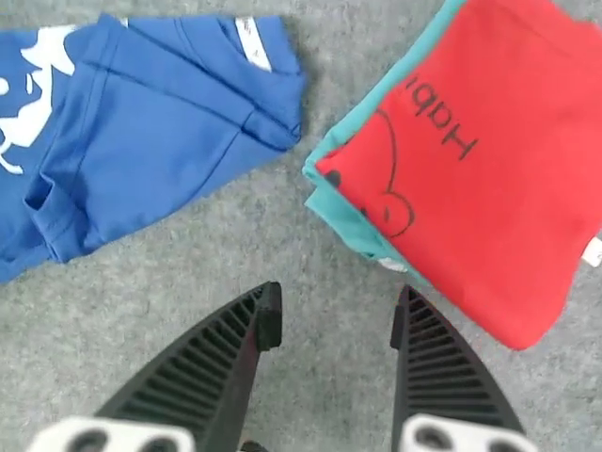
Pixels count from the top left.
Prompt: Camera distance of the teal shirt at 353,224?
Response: about 24.3 centimeters

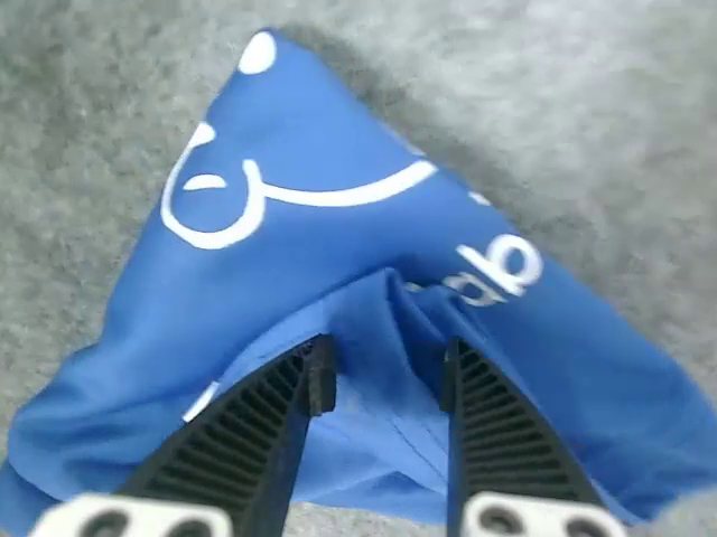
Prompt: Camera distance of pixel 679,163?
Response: about 14.3 centimeters

